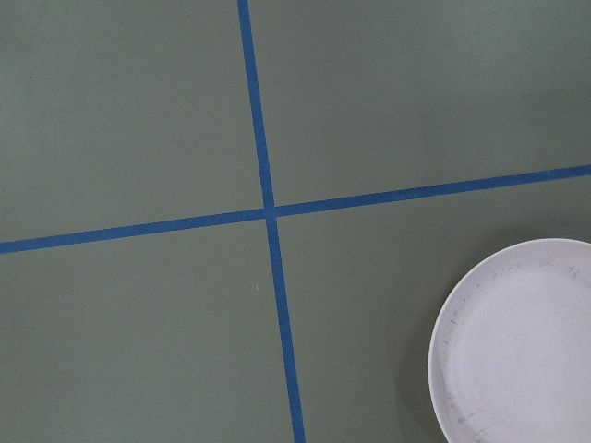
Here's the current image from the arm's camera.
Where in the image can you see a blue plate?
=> I don't see any blue plate in this image.
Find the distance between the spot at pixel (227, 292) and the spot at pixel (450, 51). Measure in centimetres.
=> Around 31.2 centimetres
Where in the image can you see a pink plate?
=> (522, 341)
